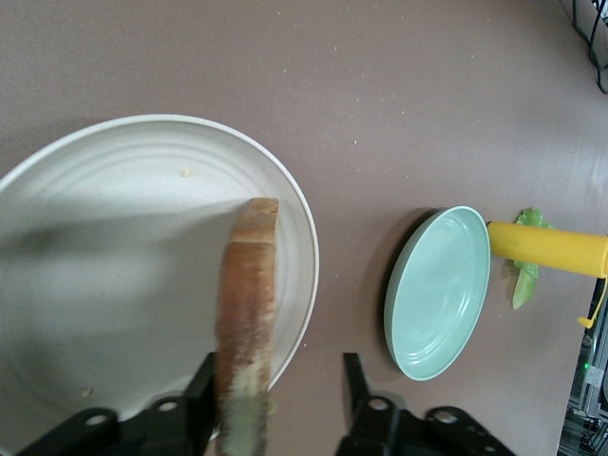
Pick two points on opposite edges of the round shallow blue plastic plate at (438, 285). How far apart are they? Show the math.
Real size ≈ 19.6 cm
Edge pixels: (408, 375), (464, 206)
Size in pixels = √((464 - 408)² + (375 - 206)²) = 178 px
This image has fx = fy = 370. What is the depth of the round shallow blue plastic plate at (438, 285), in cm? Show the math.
Distance from the camera = focal length · real size / size in pixels = 370 · 19.6 / 178 = 40.7 cm
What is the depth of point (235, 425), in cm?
12.2
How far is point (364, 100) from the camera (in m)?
0.310
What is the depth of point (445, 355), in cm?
45.1
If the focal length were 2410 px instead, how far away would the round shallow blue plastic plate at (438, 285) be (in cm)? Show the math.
Distance from the camera = focal length · real size / size in pixels = 2410 · 19.6 / 178 = 265.4 cm
